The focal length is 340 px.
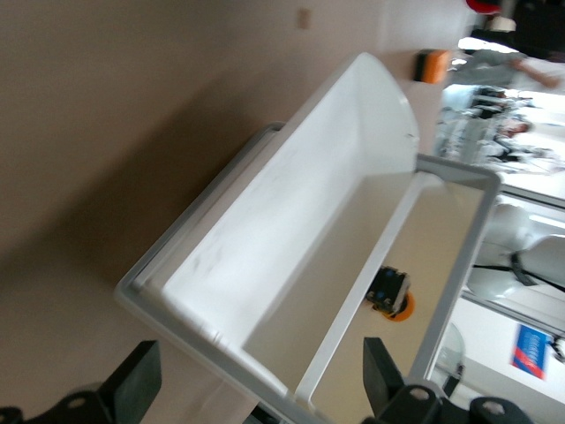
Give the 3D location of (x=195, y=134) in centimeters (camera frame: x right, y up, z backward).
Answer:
(-9.7, 8.8, -37.0)

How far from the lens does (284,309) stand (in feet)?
1.055

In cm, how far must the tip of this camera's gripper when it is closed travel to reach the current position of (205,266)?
10.4

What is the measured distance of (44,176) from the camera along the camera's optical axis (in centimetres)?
25.9

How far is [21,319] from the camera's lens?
0.913 feet

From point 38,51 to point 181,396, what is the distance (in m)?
0.469

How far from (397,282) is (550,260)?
16.70 inches

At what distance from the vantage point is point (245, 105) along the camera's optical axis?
421 millimetres

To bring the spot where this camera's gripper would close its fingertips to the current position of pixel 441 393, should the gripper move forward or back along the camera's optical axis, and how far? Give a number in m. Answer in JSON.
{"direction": "back", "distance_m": 0.060}

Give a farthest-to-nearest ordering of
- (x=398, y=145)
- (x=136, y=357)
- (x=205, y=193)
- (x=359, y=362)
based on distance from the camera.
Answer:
(x=205, y=193) → (x=398, y=145) → (x=359, y=362) → (x=136, y=357)

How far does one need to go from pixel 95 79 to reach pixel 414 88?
0.940 metres

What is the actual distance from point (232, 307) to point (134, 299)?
0.108 meters

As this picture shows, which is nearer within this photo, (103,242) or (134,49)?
(134,49)

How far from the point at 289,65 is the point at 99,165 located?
28.9cm

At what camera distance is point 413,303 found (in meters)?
0.311

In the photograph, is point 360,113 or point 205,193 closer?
point 360,113

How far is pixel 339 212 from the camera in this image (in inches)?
14.82

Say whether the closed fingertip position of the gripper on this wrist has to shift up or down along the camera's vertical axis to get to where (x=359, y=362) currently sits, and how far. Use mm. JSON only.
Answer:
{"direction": "down", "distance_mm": 60}

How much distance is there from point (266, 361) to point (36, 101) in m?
0.265

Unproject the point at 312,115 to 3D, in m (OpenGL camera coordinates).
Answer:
(0.023, 0.082, -0.280)

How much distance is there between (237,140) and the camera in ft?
1.409

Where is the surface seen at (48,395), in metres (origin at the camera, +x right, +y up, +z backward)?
(-0.224, -0.170, -0.321)

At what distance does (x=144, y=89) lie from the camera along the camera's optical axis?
0.998 ft

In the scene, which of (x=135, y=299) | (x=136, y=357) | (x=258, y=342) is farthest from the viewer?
(x=135, y=299)

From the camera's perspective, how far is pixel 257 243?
0.297m

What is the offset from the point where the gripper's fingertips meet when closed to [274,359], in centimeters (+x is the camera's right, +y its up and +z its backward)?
(0.1, -6.0, -12.6)

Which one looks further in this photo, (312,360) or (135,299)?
(135,299)
